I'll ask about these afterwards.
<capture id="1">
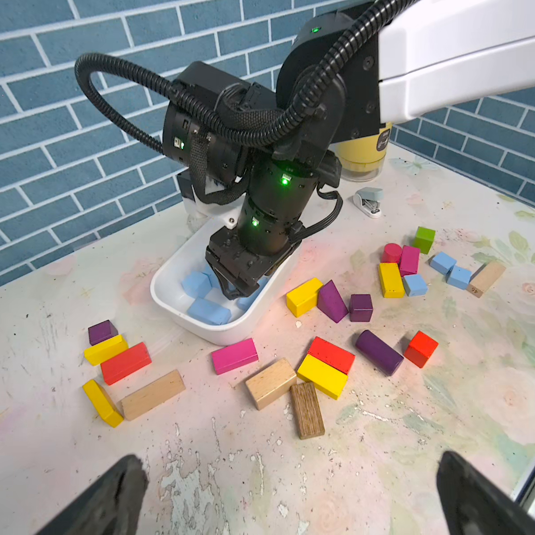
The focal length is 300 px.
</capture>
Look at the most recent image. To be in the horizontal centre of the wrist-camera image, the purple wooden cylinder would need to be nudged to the left.
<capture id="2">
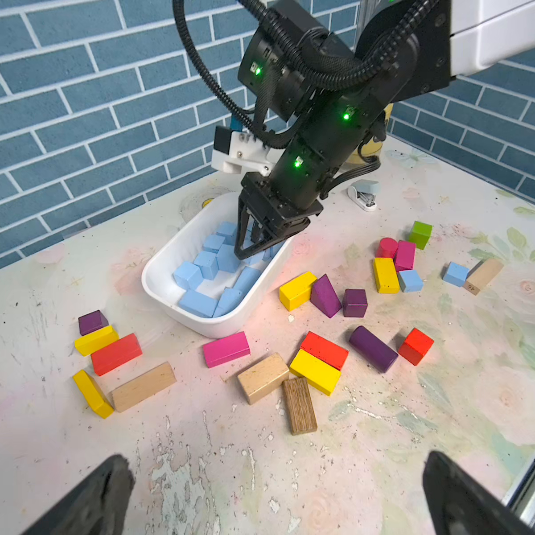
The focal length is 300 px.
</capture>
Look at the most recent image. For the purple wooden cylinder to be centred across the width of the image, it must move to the left.
